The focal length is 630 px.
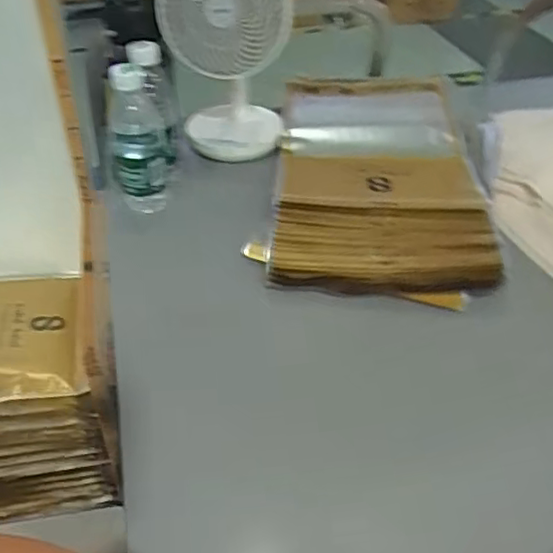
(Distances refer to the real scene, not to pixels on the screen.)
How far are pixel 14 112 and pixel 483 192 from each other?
0.558 metres

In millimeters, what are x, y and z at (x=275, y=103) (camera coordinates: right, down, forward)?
(-2, -274, 990)

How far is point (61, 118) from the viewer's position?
28.23 inches

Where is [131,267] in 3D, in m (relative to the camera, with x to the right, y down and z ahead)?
(-0.163, -0.010, 0.707)

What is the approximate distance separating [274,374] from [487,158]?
451 millimetres

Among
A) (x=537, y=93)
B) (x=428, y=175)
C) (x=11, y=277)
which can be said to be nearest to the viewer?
(x=428, y=175)

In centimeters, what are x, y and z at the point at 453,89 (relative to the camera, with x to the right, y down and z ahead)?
(29.1, -30.8, 103.0)

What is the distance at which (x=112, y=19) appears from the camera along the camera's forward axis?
74.0cm

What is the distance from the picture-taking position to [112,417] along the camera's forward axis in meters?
0.662

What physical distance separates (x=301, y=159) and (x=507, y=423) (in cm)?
41.9

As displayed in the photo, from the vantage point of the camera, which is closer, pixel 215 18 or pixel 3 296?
pixel 215 18

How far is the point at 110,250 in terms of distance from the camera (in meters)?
0.732

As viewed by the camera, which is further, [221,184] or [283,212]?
[221,184]

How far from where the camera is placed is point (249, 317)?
0.656 m

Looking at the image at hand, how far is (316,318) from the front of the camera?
0.650 meters

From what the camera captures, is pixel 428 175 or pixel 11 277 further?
pixel 11 277

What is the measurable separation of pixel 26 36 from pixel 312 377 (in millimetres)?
463

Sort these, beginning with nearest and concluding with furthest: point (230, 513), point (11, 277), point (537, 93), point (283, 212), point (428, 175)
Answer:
1. point (230, 513)
2. point (283, 212)
3. point (428, 175)
4. point (11, 277)
5. point (537, 93)

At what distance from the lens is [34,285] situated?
86.6 cm

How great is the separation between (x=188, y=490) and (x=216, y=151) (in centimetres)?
45.0

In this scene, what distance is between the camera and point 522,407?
0.604 m

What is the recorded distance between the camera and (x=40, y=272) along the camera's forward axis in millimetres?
871

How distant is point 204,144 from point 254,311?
0.304 metres
